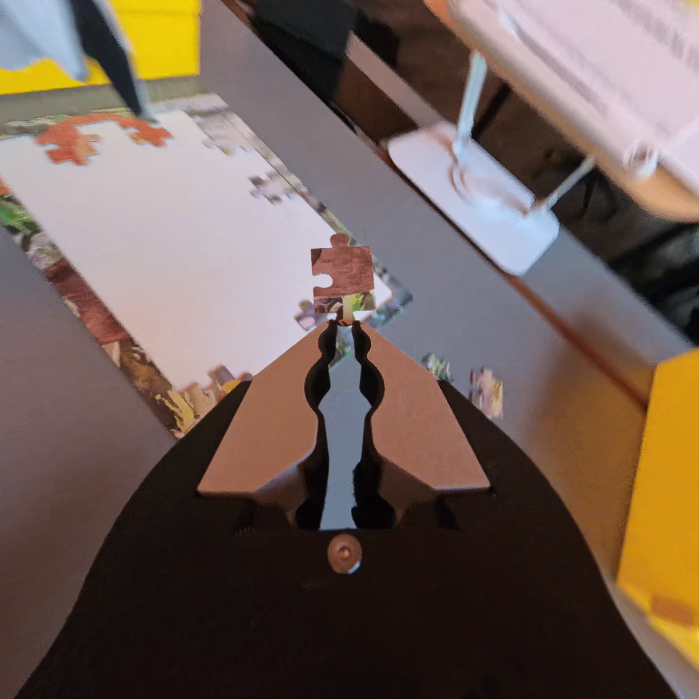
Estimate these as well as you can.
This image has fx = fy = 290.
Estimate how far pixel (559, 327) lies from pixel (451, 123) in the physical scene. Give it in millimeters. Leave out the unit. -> 2261
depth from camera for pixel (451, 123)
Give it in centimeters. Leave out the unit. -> 196.6
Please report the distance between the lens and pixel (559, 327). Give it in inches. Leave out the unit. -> 12.9
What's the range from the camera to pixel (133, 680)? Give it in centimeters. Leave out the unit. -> 3.8
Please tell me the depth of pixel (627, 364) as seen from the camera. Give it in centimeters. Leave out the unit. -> 33.7
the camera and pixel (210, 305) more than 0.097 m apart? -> Yes.
